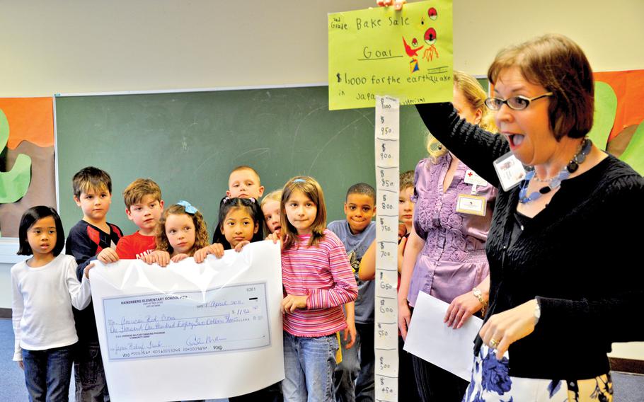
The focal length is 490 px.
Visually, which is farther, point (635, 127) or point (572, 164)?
point (635, 127)

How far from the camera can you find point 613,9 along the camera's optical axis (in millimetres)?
3482

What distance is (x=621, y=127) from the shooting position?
350 centimetres

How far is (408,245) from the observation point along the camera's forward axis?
211 cm

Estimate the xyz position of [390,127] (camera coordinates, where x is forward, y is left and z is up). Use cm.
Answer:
(154, -21, 23)

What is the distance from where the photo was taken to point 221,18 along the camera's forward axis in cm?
416

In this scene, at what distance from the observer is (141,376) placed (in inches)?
87.0

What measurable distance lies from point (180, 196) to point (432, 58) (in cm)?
315

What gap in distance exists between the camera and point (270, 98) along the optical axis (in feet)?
13.0

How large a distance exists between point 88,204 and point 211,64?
1.92 meters

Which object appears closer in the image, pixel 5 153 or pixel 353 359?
pixel 353 359

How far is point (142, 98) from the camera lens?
4203mm

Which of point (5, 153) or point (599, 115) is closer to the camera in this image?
point (599, 115)

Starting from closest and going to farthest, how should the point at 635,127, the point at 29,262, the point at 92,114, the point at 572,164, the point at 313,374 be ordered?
the point at 572,164, the point at 313,374, the point at 29,262, the point at 635,127, the point at 92,114

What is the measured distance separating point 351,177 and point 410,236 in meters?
1.77

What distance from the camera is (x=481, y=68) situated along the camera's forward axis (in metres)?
3.74

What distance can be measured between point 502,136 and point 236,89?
9.98ft

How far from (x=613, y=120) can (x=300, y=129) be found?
229cm

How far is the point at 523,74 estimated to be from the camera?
1.01m

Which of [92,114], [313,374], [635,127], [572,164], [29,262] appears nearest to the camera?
[572,164]

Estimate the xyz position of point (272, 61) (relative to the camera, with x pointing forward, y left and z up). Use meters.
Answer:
(4.09, 0.42, 1.16)

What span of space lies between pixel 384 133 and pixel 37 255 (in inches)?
77.8

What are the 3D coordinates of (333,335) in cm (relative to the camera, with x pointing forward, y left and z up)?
(222, -5, -61)
